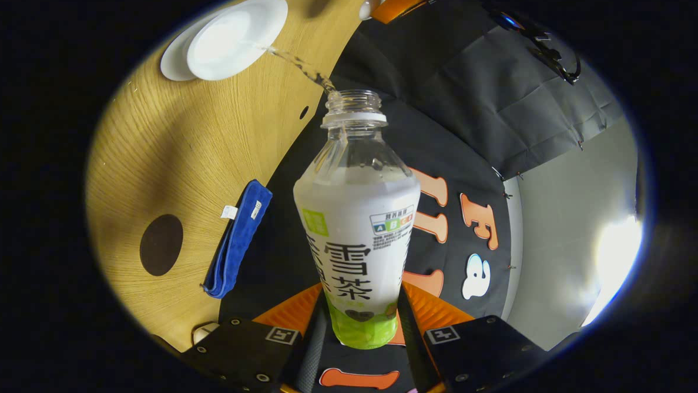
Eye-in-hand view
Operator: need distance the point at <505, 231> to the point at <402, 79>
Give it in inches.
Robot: Around 42.4in.
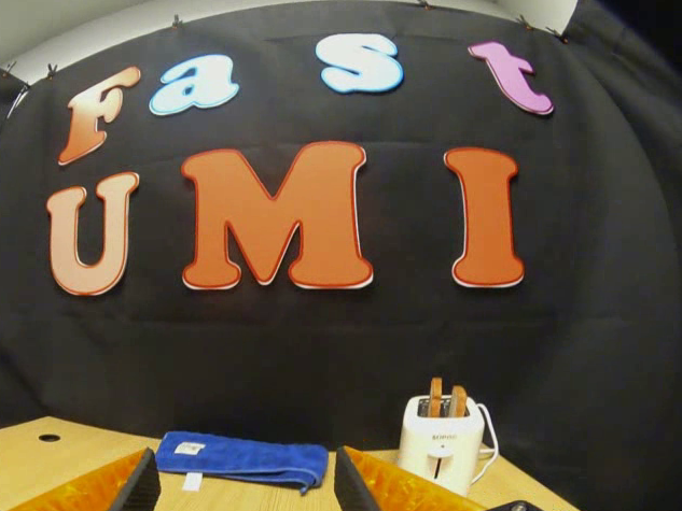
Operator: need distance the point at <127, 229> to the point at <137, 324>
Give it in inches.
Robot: Around 8.6in.
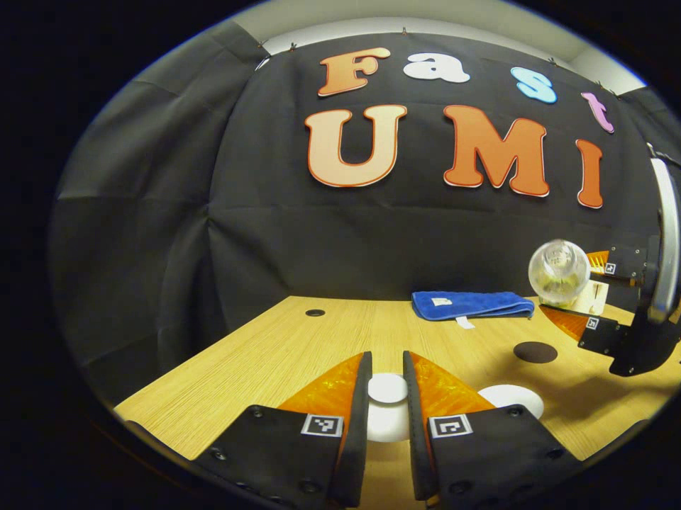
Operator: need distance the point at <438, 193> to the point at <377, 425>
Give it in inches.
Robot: Around 25.1in.
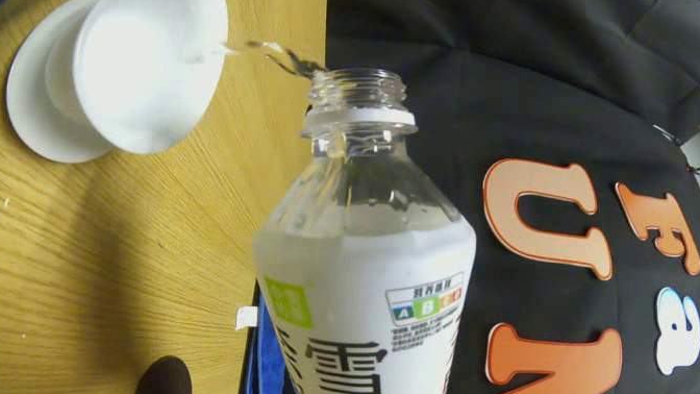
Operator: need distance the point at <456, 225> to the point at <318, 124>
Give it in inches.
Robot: Around 1.8in.
